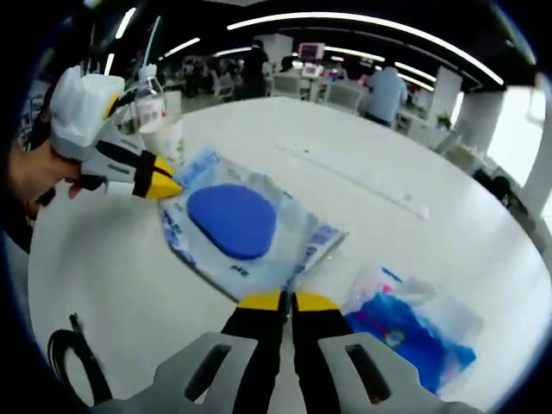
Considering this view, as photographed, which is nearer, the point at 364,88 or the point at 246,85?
the point at 364,88

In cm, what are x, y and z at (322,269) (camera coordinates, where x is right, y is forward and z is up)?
(3.3, 15.2, -5.2)

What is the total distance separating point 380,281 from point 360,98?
239.4 centimetres

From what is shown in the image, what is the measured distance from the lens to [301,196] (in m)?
0.224

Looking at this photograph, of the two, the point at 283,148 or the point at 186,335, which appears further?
the point at 283,148

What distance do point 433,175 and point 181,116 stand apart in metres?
0.555

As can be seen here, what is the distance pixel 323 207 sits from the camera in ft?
0.700

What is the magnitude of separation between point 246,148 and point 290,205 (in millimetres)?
172

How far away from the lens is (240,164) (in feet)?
0.884

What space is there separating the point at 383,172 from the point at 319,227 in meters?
0.219

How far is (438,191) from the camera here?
292 millimetres

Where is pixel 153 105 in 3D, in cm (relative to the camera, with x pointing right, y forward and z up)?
(-21.2, 20.2, 16.8)

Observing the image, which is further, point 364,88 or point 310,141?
point 364,88

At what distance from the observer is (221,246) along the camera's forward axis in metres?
0.150

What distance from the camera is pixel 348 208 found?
21.7 cm

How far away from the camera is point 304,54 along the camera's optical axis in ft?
7.902

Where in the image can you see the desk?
(448,207)

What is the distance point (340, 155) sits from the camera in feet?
1.084
